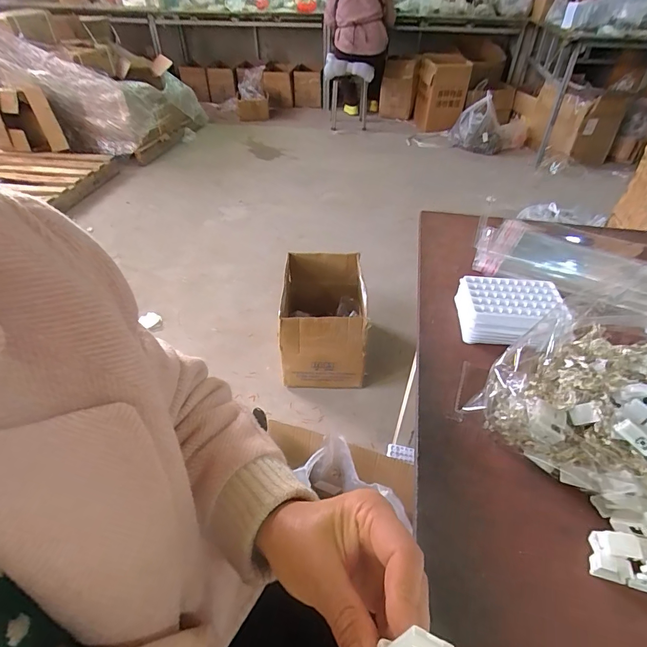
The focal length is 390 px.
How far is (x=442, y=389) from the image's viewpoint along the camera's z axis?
453 mm

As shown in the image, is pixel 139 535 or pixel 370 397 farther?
pixel 370 397

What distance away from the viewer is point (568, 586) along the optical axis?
31.3cm

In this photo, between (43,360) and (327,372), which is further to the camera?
(327,372)

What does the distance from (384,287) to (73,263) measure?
1591mm

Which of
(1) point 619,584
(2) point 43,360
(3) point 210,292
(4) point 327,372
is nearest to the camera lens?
(2) point 43,360

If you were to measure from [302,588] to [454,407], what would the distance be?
0.891ft

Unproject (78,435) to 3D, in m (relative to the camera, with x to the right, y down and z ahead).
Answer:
(-0.132, 0.060, 0.210)

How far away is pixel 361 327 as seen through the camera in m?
1.172

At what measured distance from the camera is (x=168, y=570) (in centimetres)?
23.9

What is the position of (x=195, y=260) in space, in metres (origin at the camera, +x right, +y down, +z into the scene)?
(-0.651, -0.322, 1.988)

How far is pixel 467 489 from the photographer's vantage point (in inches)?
14.61

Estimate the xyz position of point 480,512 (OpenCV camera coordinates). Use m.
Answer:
(0.142, 0.171, 0.354)

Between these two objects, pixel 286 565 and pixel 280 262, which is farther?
pixel 280 262

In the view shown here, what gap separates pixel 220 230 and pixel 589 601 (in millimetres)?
2131

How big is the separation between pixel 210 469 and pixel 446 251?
0.545 m

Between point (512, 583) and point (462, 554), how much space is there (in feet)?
0.132

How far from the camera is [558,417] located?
1.168ft

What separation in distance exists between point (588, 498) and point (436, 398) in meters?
0.162

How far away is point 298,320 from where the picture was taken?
3.801 ft

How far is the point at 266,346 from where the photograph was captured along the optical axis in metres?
1.526

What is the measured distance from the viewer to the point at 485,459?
39.4 centimetres

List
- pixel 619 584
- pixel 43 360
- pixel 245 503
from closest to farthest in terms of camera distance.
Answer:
pixel 43 360
pixel 245 503
pixel 619 584
